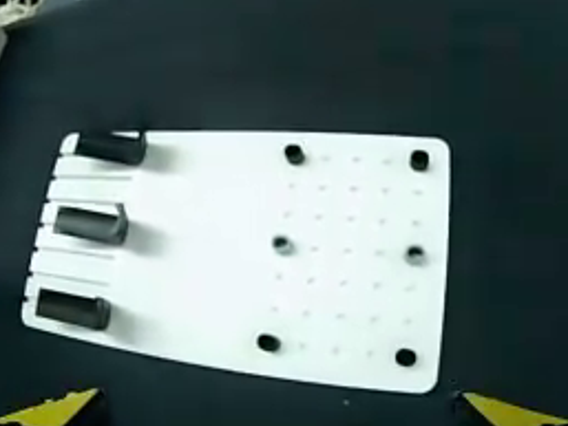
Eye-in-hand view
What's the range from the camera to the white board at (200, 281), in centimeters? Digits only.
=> 29.5
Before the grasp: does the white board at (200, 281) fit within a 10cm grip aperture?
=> no
